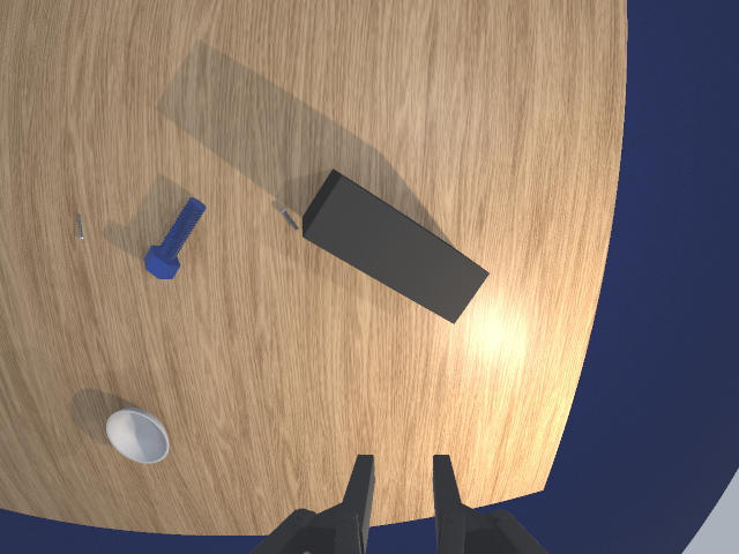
fingertips to the bolt @ (166, 253) along approach axis (inches)	7.5
the bolt @ (289, 218) in-plane fingertip correction (inches)	4.5 left; 3.8 up
the bowl @ (137, 435) L/R of the jaws	left
the block @ (390, 247) fingertip range (inches)	7.9
